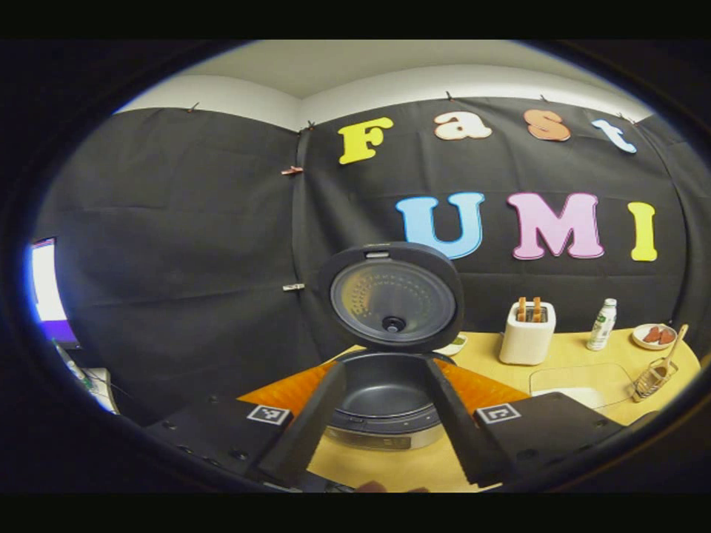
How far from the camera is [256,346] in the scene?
93.3 centimetres

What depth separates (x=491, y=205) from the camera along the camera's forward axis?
2.319ft

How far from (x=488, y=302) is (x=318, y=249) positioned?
758 mm

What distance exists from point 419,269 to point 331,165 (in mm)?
825

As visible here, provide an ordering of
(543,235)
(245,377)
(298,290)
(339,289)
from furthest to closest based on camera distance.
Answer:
(298,290) → (245,377) → (543,235) → (339,289)

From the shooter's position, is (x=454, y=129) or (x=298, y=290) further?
(x=298, y=290)

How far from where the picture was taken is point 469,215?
2.467 feet

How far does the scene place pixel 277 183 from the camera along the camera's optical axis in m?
1.014

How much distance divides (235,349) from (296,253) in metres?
0.574

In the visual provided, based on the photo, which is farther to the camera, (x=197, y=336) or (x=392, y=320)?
(x=197, y=336)

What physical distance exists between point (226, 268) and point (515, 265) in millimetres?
1096

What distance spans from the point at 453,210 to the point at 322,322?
830 millimetres

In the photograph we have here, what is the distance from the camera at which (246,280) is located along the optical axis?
36.35 inches

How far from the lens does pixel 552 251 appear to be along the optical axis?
60.3cm

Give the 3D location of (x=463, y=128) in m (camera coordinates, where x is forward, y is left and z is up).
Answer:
(0.678, -0.383, 0.599)

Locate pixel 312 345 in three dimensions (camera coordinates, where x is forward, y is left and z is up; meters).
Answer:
(1.176, 0.234, -0.470)

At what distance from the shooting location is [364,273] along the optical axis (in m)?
0.372

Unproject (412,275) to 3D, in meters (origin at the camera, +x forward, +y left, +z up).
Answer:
(0.345, -0.084, -0.014)

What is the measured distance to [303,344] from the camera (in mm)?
1129

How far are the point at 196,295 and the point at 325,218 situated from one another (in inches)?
25.48

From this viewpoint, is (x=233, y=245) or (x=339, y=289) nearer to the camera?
(x=339, y=289)

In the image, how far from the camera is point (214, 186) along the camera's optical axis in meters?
0.784

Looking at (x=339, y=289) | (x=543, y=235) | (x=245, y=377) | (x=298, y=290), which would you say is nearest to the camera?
(x=339, y=289)
